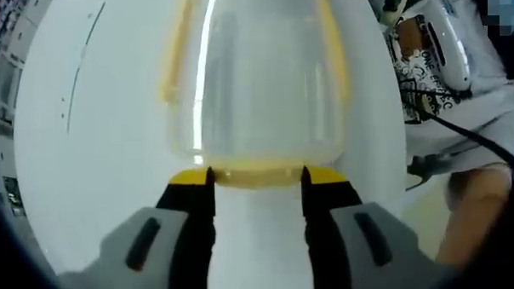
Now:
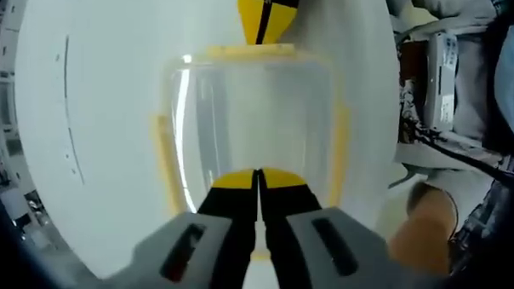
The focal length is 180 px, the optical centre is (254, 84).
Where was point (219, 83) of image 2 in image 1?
[230, 23]
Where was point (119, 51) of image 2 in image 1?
[152, 7]
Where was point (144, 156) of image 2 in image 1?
[145, 84]
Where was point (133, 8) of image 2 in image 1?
out of view
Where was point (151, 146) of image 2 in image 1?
[156, 73]
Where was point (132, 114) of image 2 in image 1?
[148, 47]
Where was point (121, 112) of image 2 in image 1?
[138, 47]
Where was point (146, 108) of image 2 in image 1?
[164, 41]
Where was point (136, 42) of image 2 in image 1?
[168, 0]
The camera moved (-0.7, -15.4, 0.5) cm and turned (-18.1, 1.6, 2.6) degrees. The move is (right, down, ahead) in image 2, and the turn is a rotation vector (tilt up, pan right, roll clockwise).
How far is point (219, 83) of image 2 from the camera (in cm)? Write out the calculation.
Same point in image 1: (230, 23)
Lens distortion: small
Without the rotation = (230, 23) rotated by (18.1, -1.6, -2.6) degrees = (215, -50)
Parallax in y = -50 − 83 = -133 px
Pixels from centre = -50 − 84 = -134 px
Depth = (focal length × move down − pixels from centre × move ahead) / parallax = (180 × (-15.4) − (-134) × 0.5) / (-133) = (-2772 − (-67)) / (-133) = -2705 / (-133) = 20.3 cm
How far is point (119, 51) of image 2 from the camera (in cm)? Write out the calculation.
Same point in image 1: (152, 7)
Lens distortion: too large to triangulate
Depth by eye ≈ 19.3 cm
